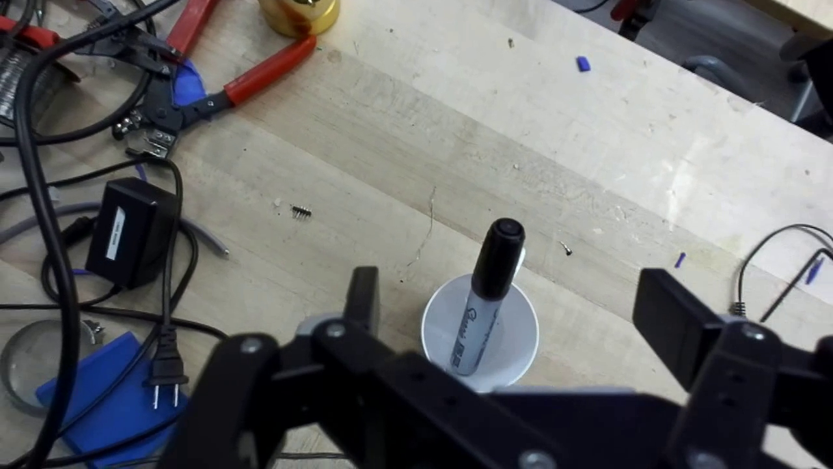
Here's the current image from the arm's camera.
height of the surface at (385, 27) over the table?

It's 0.0 inches up.

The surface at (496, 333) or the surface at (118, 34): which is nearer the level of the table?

It's the surface at (118, 34).

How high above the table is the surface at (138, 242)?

Its height is 1.6 inches.

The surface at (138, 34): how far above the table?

Its height is 0.7 inches.

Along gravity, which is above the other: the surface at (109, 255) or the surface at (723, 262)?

It's the surface at (109, 255).

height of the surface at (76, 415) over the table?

Its height is 0.7 inches.

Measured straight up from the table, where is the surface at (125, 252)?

It's 1.4 inches up.

